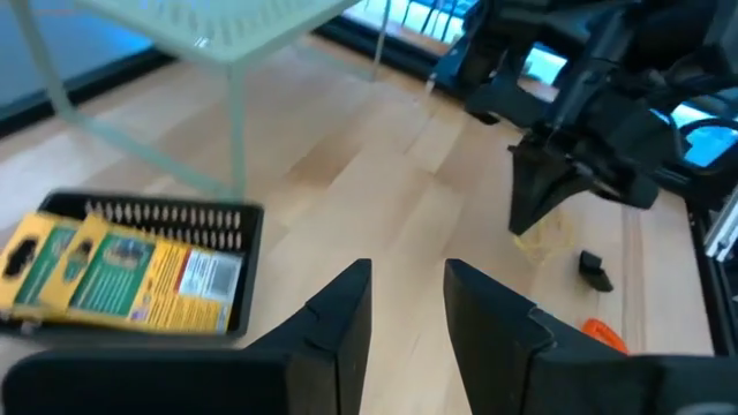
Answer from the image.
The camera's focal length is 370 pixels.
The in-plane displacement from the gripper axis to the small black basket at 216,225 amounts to 13.9 centimetres left and 6.0 centimetres down.
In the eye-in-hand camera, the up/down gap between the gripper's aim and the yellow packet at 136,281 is 8.0 centimetres down.
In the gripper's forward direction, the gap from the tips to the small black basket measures 18.7 centimetres.
